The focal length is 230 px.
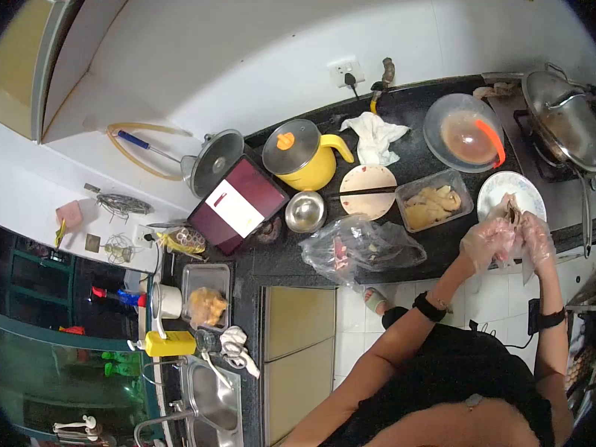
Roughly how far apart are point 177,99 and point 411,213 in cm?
90.6

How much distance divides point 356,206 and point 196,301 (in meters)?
0.564

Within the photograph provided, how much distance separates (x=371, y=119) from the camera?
0.606 m

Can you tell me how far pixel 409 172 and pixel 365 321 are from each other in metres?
0.968

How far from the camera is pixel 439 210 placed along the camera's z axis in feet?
1.567

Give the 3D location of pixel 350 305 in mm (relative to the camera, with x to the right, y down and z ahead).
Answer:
(309, 476, 1253)

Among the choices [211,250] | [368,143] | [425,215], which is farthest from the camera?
[211,250]

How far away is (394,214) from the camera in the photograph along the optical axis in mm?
535

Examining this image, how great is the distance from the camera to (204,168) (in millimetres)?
673

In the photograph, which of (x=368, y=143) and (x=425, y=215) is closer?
(x=425, y=215)

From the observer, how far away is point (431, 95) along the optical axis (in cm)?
51.7

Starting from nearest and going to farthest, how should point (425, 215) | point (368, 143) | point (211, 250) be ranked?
point (425, 215), point (368, 143), point (211, 250)

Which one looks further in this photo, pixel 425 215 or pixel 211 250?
pixel 211 250

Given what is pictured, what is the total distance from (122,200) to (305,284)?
0.664 meters

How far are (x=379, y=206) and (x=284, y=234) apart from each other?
27.9 cm

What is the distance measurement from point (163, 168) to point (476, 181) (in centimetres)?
92.4

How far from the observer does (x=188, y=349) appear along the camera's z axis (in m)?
0.677

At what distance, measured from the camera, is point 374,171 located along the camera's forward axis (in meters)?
0.586

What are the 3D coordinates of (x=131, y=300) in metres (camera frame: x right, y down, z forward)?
(-0.730, 0.342, 0.770)

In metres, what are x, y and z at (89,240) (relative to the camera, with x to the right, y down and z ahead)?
(-0.777, 0.064, 0.585)

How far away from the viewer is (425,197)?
1.546 ft

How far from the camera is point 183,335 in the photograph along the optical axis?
0.689 m
